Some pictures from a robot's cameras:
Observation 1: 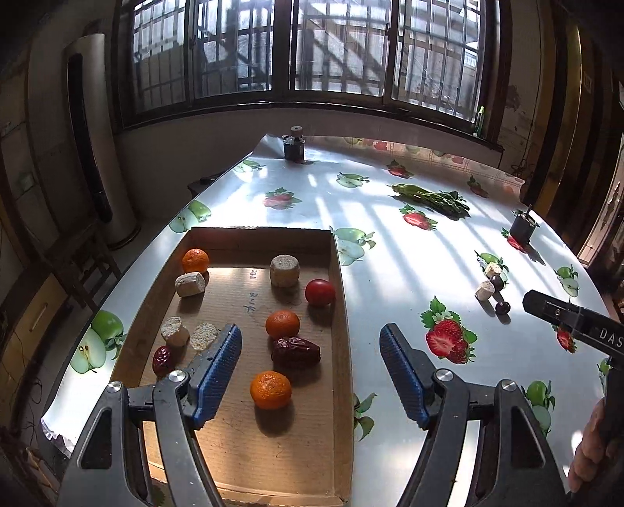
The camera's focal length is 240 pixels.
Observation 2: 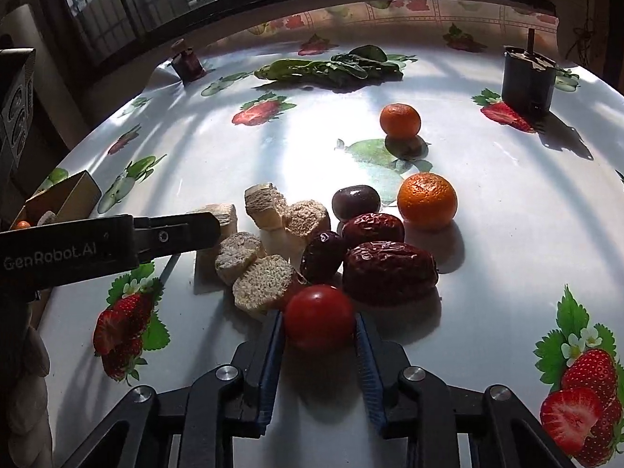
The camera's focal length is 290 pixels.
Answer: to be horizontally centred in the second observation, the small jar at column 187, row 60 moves right.
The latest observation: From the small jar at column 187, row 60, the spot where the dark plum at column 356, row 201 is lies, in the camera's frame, 29.3 cm right, 36.3 cm down and 33.1 cm back.
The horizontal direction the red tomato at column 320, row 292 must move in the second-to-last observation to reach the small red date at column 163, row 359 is left.
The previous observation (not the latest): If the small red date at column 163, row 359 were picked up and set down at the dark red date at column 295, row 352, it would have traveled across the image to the right.
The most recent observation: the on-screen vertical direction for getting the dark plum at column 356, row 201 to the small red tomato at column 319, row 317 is down
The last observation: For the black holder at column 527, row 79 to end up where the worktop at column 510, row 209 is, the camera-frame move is 7.8 cm left, 13.1 cm down and 3.7 cm back.
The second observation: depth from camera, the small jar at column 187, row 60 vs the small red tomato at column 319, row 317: farther
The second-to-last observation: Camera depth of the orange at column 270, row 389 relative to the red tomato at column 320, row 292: closer.
